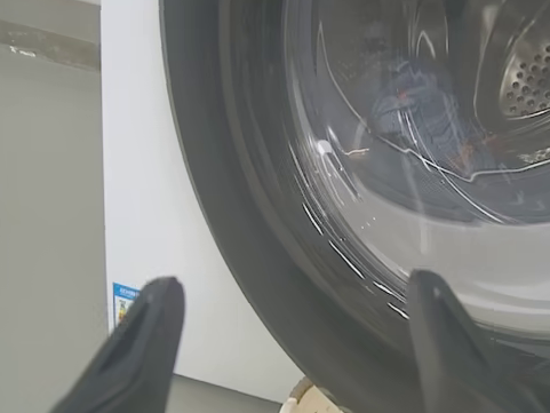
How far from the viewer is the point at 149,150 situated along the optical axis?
45.9cm

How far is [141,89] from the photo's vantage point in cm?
43.3

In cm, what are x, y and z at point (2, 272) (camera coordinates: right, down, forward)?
(-33.6, 8.2, 71.6)

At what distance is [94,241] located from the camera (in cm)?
77.8

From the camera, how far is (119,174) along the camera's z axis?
47.8 centimetres

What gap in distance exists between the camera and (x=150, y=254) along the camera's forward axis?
0.520m

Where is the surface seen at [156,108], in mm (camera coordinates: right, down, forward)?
(-91, -76, 436)

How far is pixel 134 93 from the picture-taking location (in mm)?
437

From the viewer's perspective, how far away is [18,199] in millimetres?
827

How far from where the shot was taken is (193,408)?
1.983ft

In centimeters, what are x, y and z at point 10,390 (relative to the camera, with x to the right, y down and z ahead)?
(-26.7, 18.8, 58.9)

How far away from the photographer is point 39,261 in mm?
741
